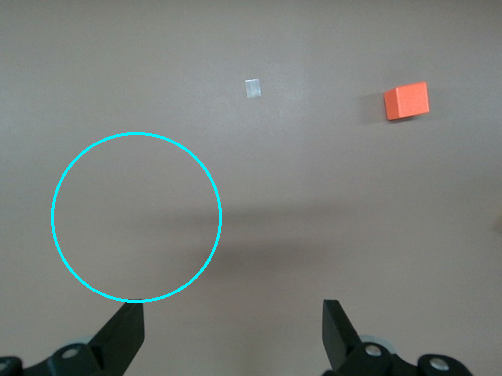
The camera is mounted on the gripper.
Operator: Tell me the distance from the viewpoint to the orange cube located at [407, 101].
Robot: roughly 0.490 metres
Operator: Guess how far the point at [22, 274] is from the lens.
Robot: roughly 0.578 metres
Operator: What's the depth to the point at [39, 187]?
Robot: roughly 0.553 metres
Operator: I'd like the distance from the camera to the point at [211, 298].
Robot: roughly 0.584 metres
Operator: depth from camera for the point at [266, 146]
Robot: roughly 0.542 metres
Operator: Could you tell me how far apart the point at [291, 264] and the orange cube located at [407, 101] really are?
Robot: roughly 0.346 metres
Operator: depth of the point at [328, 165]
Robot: roughly 0.547 metres
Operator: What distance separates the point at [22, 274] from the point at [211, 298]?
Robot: roughly 0.365 metres
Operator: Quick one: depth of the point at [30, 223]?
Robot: roughly 0.563 metres
